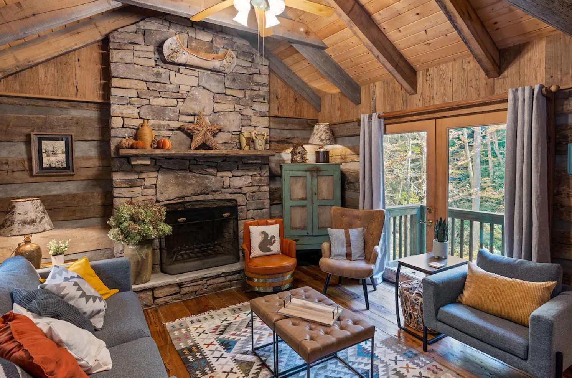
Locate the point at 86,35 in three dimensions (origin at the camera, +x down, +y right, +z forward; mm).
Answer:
(-1552, -2026, 3484)

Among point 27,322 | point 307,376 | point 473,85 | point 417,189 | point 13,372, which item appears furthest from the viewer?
point 417,189

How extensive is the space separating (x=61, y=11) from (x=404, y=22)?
9.77ft

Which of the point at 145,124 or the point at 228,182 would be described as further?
the point at 228,182

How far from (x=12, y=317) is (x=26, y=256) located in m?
1.70

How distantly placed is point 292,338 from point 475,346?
4.28 ft

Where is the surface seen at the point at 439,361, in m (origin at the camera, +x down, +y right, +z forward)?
(1.32, 1.17, 2.62)

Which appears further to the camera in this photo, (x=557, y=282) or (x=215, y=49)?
(x=215, y=49)

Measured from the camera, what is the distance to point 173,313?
3502 millimetres

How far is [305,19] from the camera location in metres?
3.82

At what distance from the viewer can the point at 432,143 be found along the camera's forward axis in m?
3.79

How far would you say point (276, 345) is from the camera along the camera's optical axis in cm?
242

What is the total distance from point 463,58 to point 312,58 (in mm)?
1724

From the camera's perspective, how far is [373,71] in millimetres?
4156

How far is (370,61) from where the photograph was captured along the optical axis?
13.2ft

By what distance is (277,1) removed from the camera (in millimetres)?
2195

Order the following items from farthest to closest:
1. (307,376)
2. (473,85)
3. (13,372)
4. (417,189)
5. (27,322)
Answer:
(417,189)
(473,85)
(307,376)
(27,322)
(13,372)

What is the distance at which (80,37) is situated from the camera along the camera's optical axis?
11.3 ft

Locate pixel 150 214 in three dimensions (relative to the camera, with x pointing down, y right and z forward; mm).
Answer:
(259, -1384, 3512)

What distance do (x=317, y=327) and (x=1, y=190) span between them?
130 inches

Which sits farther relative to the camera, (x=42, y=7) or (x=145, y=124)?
(x=145, y=124)

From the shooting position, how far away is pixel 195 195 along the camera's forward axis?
13.6 ft

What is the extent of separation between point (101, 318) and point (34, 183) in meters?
2.01
